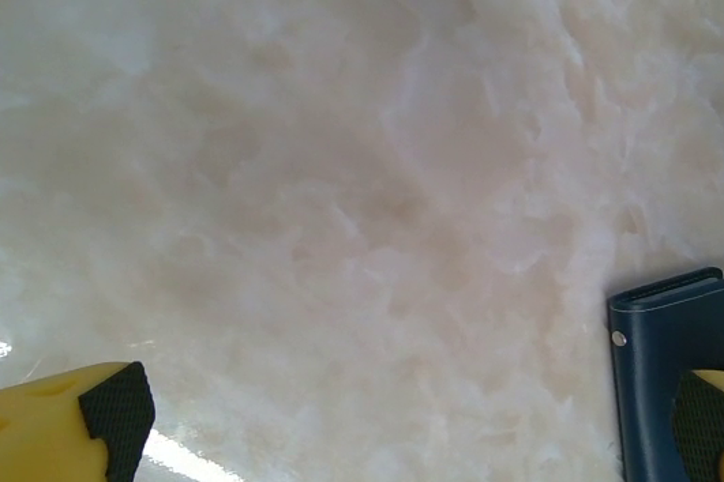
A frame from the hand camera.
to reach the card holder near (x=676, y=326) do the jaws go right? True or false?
True
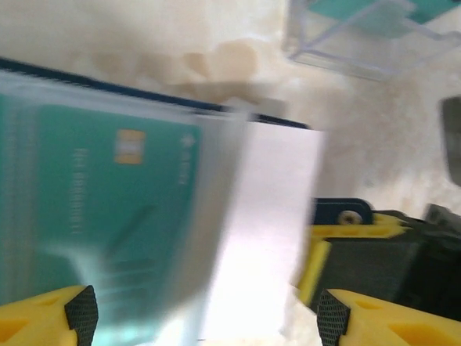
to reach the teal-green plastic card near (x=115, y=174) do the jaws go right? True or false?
False
